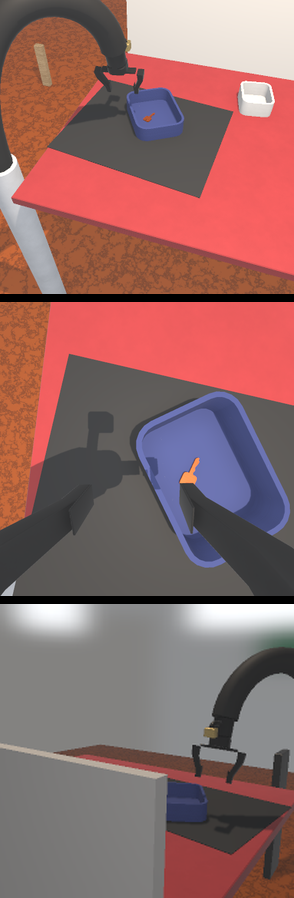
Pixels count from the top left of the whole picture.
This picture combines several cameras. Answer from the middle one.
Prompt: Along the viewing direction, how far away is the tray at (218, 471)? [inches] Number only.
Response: 8.4

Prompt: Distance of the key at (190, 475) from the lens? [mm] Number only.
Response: 206

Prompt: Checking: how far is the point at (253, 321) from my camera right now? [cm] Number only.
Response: 22.9

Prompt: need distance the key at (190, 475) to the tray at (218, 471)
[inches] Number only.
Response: 1.8

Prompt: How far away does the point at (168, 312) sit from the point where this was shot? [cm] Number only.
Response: 22.2

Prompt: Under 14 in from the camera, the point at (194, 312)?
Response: yes

